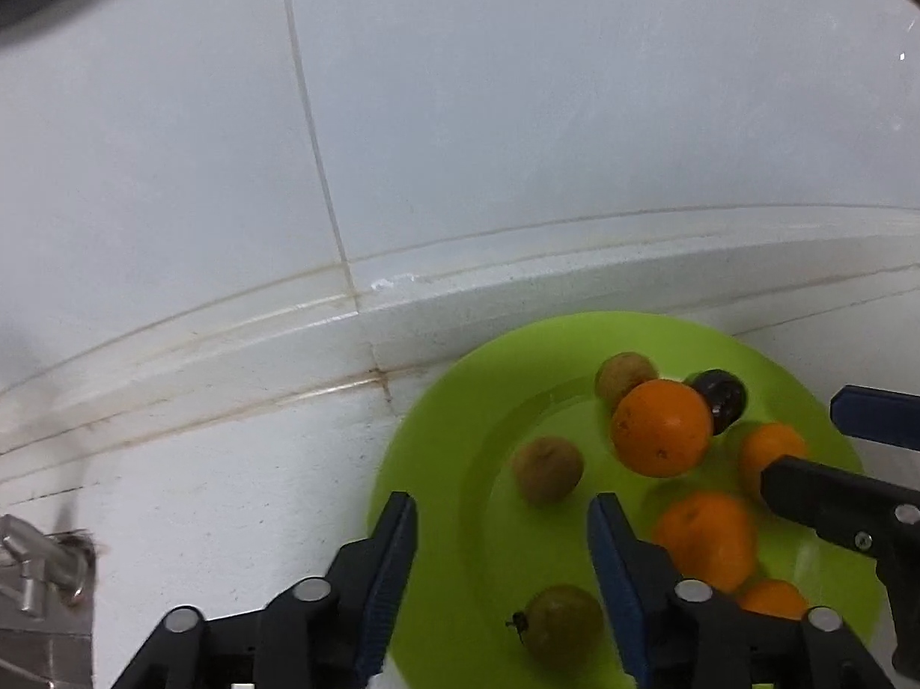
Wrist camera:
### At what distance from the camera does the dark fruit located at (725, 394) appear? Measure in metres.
0.183m or so.

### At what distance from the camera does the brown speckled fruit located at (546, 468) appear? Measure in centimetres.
That's 17.3cm.

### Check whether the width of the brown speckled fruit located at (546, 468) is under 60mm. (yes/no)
Yes

